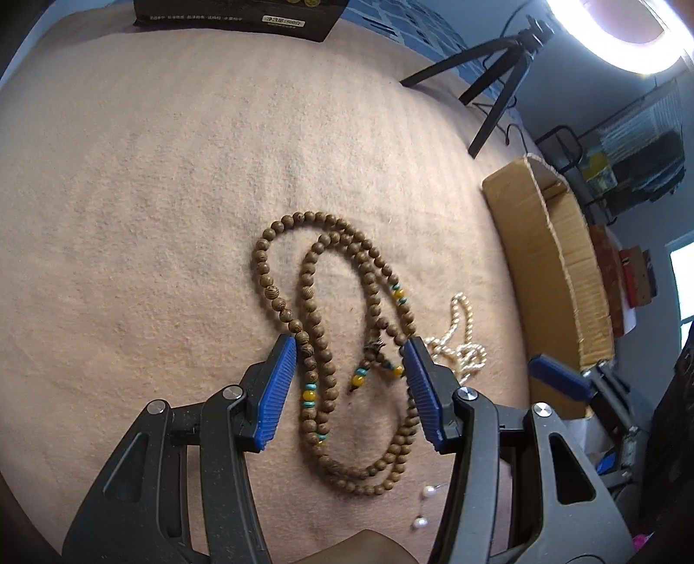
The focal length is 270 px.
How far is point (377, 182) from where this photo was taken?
0.179 m

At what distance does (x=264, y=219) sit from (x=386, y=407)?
0.123 meters

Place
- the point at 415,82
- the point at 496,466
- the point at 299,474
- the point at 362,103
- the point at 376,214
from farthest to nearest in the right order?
1. the point at 415,82
2. the point at 362,103
3. the point at 376,214
4. the point at 299,474
5. the point at 496,466

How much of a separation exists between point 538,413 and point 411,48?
0.550m

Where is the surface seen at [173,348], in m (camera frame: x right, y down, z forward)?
(-0.079, 0.034, 0.099)

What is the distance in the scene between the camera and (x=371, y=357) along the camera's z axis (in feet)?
0.442

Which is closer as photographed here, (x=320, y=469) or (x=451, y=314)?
(x=320, y=469)

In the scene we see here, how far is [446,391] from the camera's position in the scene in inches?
3.12

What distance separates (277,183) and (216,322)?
0.085m

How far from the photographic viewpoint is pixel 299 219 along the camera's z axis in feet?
0.464

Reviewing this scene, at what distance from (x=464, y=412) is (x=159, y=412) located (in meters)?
0.096

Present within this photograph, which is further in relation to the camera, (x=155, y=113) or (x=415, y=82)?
(x=415, y=82)

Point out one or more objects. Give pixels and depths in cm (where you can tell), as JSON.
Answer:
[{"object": "tan felt mat", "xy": [152, 217], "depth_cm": 10.9}, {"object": "long brown wooden bead necklace", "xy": [317, 330]}]

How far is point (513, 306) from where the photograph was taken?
0.213 m

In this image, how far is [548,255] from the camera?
176 millimetres

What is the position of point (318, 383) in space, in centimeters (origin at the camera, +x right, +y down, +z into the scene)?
(-1.5, 5.4, 12.3)

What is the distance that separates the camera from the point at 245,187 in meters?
0.136

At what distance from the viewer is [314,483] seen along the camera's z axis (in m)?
0.106
